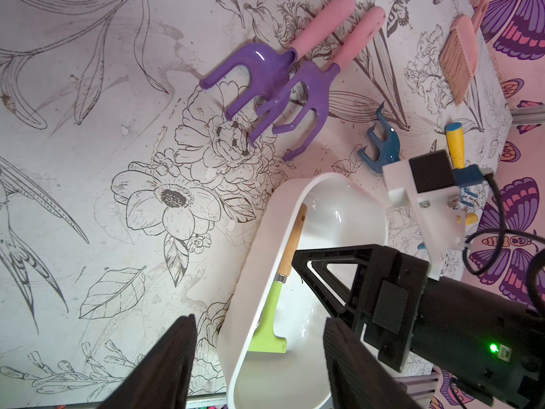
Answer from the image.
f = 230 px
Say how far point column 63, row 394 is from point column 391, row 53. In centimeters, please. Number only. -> 53.1
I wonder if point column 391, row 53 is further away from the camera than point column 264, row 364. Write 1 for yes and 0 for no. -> 1
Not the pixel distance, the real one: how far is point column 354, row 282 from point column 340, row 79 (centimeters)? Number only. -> 24.3
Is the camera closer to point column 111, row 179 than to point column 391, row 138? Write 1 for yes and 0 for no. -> 1
